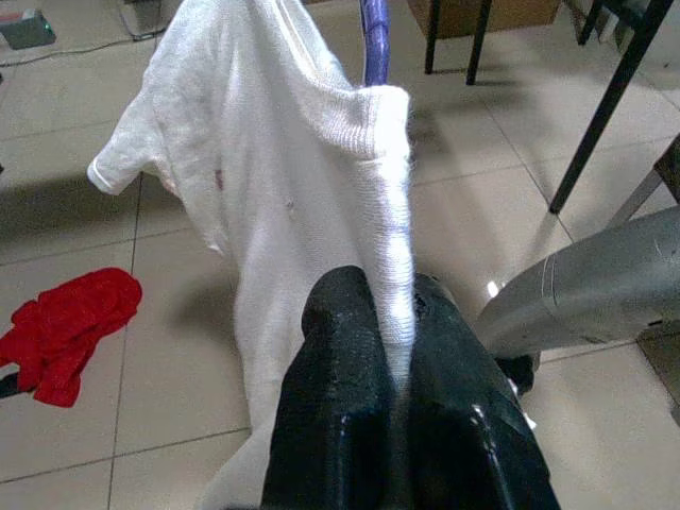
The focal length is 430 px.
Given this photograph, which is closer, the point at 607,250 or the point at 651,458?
the point at 607,250

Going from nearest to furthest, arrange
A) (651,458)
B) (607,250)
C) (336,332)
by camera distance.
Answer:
(336,332) → (607,250) → (651,458)

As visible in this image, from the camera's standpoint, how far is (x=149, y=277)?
107.5 cm

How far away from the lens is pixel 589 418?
869mm

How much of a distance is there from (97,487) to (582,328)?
90.1 centimetres

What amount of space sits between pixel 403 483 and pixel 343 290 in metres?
0.031

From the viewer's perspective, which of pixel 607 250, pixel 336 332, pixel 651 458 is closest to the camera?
pixel 336 332

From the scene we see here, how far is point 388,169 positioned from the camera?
0.064m

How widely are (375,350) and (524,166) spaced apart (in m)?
1.329

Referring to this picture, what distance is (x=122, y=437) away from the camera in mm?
868

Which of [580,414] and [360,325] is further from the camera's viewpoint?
[580,414]

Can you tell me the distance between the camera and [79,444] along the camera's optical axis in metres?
0.868

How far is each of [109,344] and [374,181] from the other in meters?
1.077

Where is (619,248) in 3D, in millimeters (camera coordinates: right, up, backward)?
(232, 8, -356)

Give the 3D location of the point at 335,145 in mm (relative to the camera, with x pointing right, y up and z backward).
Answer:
(-1, 19, -73)

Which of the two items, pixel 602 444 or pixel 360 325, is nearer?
pixel 360 325

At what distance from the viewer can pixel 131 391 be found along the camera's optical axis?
91.5 centimetres

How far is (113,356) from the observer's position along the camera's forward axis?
96.0 centimetres

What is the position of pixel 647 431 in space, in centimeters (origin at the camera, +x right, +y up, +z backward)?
(60.7, -34.6, -84.7)

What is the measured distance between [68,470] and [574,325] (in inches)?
37.27

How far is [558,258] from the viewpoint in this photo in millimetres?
423

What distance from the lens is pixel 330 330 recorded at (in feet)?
0.208
